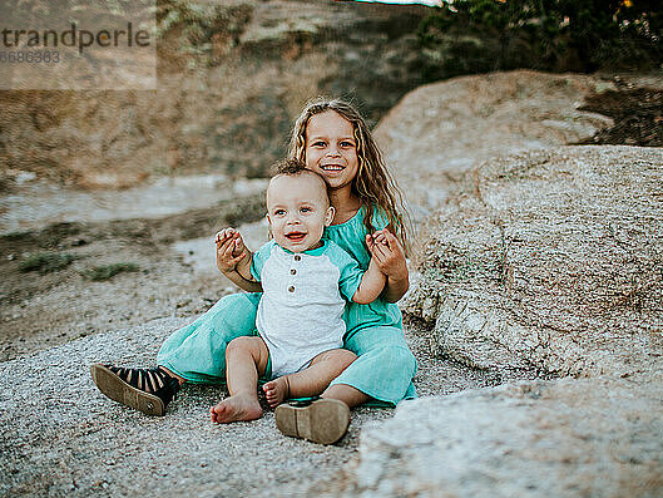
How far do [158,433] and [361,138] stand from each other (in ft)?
4.15

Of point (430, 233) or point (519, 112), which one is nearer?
point (430, 233)

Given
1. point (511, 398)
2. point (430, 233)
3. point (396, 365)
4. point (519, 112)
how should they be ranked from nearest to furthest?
point (511, 398), point (396, 365), point (430, 233), point (519, 112)

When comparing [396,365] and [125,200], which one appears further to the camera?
[125,200]

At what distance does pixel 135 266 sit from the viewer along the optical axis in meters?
3.89

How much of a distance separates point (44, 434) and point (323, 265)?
102cm

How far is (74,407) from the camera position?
6.78 feet

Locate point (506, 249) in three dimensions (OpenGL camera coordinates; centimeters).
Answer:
(71, 0, -246)

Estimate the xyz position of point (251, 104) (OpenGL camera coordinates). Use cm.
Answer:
(-70, 126, -538)

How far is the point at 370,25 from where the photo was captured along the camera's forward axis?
5.48 m

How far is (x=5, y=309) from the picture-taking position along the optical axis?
339 cm

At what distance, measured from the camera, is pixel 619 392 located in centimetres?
163

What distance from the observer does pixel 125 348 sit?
2559mm

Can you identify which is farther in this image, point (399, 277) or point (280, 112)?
point (280, 112)

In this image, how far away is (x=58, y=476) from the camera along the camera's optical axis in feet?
5.52

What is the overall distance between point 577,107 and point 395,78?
1.80m

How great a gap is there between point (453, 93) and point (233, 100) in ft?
6.26

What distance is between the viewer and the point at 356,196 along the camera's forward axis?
2.40 m

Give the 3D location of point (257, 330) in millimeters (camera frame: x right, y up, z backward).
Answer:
(-262, -289, -2184)

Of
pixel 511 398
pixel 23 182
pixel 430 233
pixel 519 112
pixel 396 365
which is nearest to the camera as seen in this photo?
pixel 511 398

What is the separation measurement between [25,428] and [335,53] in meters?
4.23

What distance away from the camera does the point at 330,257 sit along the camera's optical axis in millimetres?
2116

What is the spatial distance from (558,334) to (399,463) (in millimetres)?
1071
